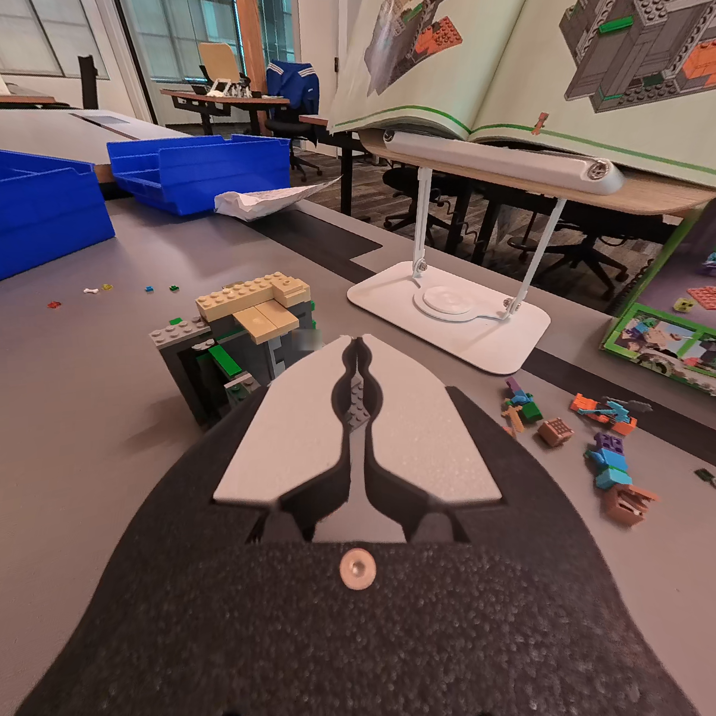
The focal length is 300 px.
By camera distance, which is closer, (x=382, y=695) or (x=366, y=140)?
(x=382, y=695)

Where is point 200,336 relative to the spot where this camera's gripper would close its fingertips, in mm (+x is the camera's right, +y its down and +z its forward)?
(-103, -5, 53)

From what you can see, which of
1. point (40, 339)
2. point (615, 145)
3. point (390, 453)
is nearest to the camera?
point (390, 453)

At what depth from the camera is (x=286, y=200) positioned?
0.512 m

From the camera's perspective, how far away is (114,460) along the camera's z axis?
0.213m

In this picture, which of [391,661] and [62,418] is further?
[62,418]

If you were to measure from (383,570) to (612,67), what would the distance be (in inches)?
12.49

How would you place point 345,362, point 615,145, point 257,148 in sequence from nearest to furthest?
1. point 345,362
2. point 615,145
3. point 257,148

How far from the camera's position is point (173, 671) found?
0.130 feet

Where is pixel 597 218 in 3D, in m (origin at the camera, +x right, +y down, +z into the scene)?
(1.060, -0.618, 1.329)

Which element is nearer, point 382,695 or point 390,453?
point 382,695

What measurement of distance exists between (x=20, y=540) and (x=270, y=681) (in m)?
0.238

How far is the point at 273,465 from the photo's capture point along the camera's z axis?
0.071 meters

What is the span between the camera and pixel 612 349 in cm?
32.2

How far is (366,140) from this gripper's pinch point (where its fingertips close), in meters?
0.310

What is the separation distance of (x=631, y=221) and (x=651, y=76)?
1459 millimetres

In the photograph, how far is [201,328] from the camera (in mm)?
195

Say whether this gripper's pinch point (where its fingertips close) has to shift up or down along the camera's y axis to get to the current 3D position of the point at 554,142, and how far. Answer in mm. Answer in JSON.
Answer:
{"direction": "up", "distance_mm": 147}

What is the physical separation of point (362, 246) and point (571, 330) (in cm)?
33.9

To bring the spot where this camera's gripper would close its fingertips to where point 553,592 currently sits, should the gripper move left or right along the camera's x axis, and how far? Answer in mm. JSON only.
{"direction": "right", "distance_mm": 31}

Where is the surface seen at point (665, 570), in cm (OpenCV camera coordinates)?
(18.5, 12.8, 18.1)

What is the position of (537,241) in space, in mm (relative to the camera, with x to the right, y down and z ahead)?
(1529, -992, 2558)

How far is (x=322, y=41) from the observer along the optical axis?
14.021 feet

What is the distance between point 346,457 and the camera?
2.90 inches

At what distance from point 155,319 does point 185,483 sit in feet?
1.113

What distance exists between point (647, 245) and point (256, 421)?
370.1cm

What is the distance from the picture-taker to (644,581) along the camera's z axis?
0.176m
